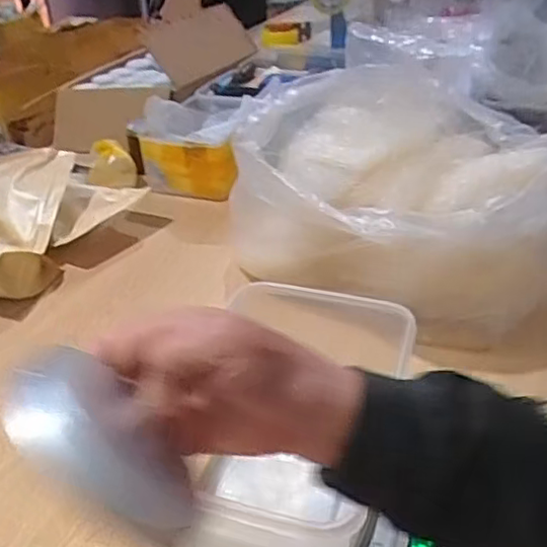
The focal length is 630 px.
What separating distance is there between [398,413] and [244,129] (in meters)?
0.586

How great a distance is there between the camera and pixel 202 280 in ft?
3.531

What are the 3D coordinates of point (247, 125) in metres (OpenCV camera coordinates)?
(-0.034, -0.196, 0.828)

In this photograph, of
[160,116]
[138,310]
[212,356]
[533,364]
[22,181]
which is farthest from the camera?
[160,116]

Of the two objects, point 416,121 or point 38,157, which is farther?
point 38,157

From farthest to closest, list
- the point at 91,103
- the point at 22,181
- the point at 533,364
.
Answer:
the point at 91,103 → the point at 22,181 → the point at 533,364

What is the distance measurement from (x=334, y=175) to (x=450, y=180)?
14.5cm

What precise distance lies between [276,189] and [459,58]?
2.047 feet

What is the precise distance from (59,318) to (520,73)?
103.8 cm

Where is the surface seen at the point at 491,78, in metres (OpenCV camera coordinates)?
(0.440, -0.393, 1.263)

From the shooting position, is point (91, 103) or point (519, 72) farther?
point (91, 103)

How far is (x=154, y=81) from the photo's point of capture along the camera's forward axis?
1540 millimetres

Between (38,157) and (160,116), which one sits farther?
(160,116)

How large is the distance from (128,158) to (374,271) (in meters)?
0.678

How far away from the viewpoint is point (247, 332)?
0.953 feet

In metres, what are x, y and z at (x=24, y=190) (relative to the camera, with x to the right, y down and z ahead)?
(-0.413, -0.137, 1.046)

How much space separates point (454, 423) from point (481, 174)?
497mm

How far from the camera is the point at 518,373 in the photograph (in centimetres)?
79.1

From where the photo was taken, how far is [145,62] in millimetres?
1678

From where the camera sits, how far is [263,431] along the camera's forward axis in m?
0.305

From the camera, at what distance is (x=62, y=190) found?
1085mm

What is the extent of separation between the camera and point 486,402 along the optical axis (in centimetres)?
32.7

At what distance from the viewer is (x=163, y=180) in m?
1.316
